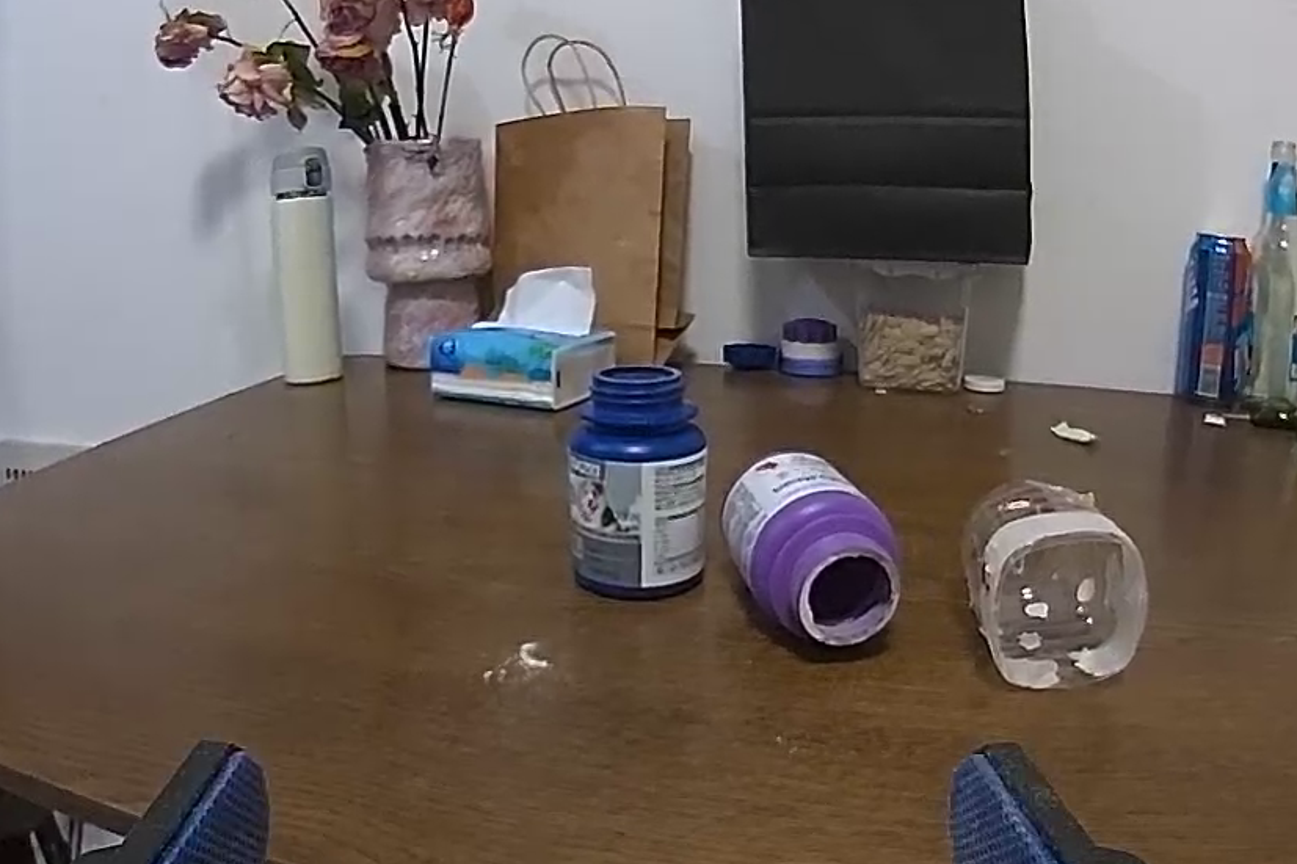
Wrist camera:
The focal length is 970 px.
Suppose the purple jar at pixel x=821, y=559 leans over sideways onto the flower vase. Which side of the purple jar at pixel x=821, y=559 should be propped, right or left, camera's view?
Left.
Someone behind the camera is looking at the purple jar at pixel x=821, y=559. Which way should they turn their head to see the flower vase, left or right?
Left.
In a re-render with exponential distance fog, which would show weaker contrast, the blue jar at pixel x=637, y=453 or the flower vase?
The flower vase.
